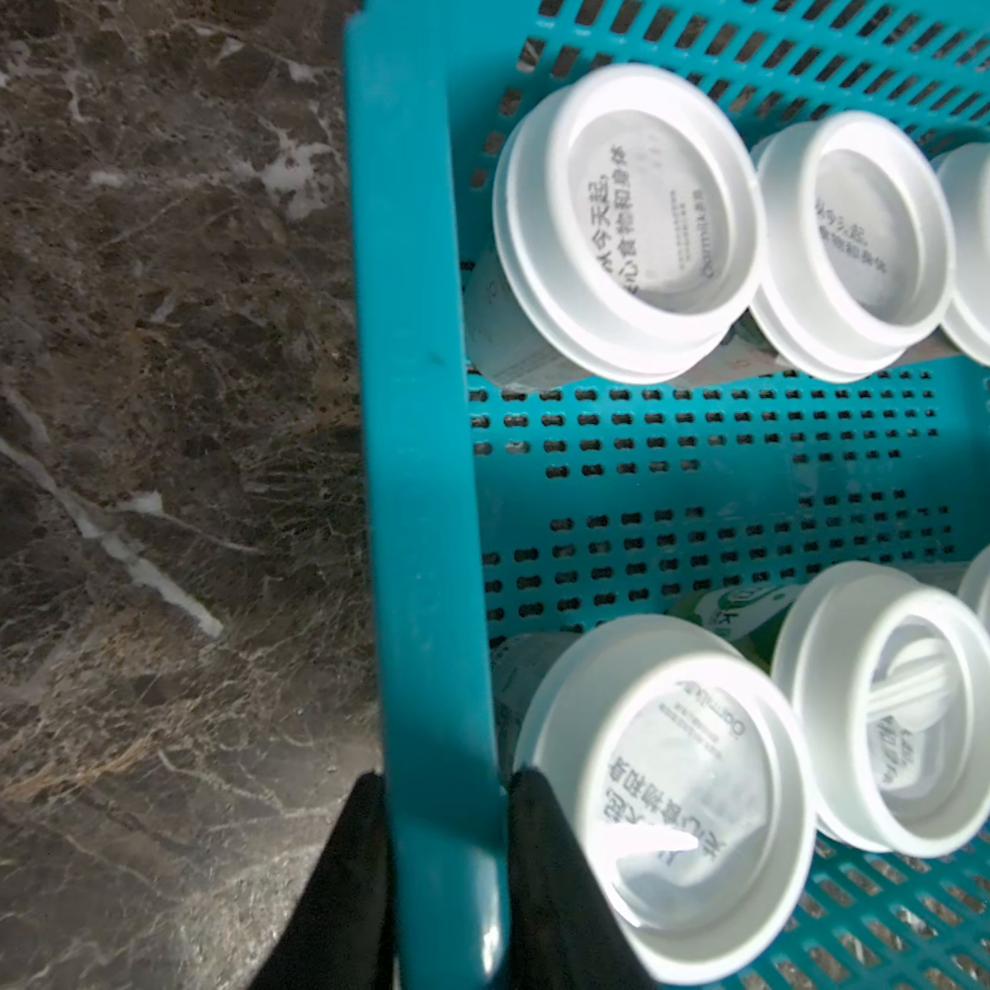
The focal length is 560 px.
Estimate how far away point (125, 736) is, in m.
0.156
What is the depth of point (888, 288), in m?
0.158
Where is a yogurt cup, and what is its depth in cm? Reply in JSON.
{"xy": [615, 276], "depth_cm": 12.8}
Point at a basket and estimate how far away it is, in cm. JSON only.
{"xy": [577, 503], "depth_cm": 20.7}
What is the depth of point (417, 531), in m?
0.082
